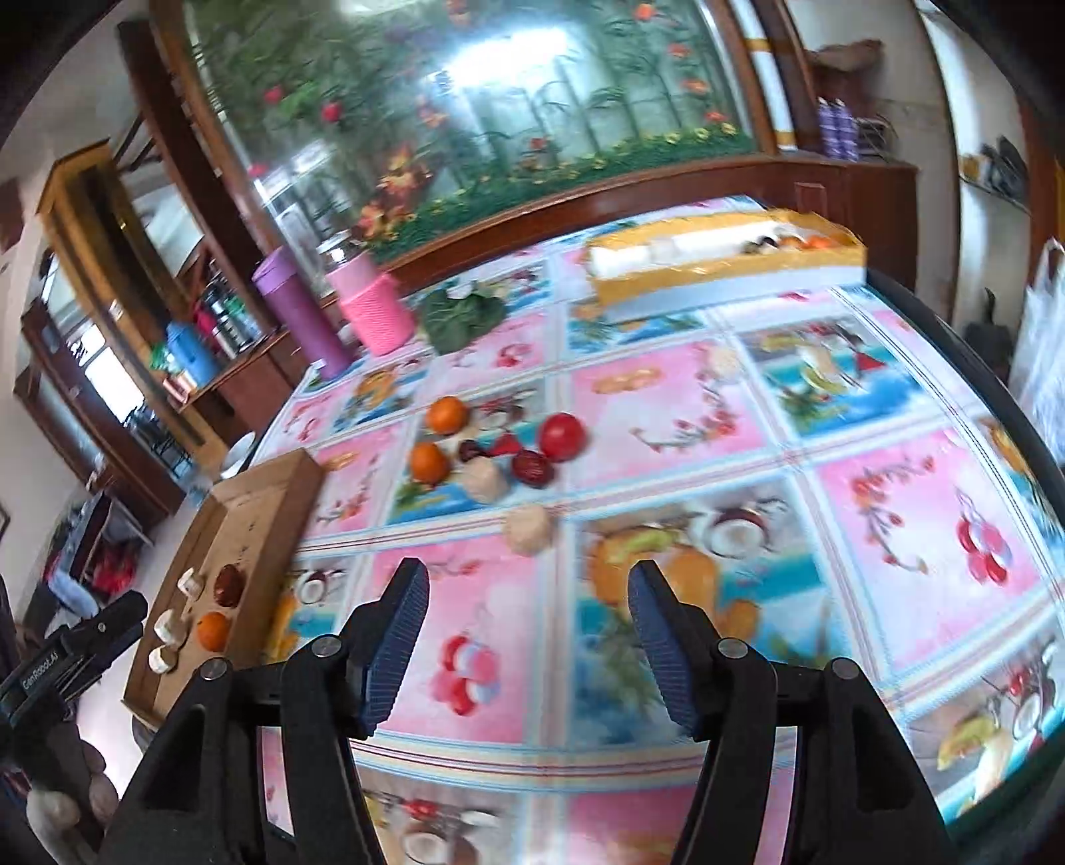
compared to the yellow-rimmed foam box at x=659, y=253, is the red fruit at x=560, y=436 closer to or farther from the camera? closer
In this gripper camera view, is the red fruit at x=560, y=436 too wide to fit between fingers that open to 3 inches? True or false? false
